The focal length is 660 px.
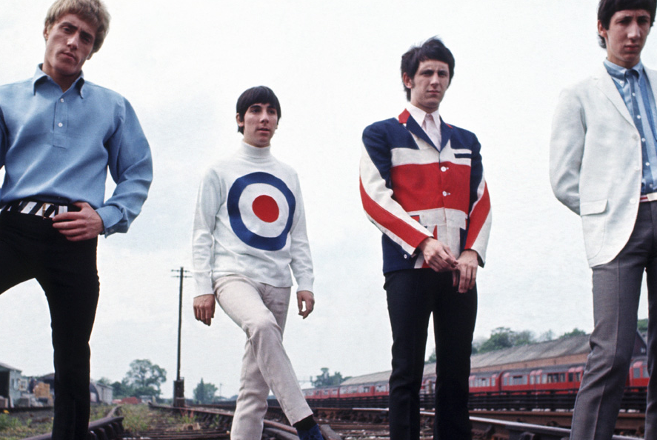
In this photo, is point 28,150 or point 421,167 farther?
point 421,167

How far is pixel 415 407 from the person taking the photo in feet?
9.36

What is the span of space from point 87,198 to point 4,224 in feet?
0.99

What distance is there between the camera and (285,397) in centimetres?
292

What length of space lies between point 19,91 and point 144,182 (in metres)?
0.57

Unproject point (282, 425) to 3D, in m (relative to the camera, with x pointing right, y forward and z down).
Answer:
(-0.38, 5.31, 1.69)

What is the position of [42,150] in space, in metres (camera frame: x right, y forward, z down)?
(-1.06, 2.43, -0.25)

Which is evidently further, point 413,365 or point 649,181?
point 413,365

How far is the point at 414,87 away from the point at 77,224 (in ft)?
5.57

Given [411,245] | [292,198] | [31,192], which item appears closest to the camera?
[31,192]

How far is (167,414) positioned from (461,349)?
15074 millimetres

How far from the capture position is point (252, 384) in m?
3.18

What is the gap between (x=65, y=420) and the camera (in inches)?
93.7

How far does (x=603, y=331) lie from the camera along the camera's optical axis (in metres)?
2.32

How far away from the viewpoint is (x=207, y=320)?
307 cm

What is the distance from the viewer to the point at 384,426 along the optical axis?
10011 mm

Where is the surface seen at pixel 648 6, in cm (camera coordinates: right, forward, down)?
(121, 252, -80)

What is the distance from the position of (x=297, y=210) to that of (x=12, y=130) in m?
1.44

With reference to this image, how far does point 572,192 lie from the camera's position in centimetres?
256

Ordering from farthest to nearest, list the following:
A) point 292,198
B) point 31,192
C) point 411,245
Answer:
point 292,198
point 411,245
point 31,192

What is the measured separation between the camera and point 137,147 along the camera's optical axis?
275cm

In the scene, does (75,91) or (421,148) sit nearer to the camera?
(75,91)

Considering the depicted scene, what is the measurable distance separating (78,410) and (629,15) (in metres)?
2.57
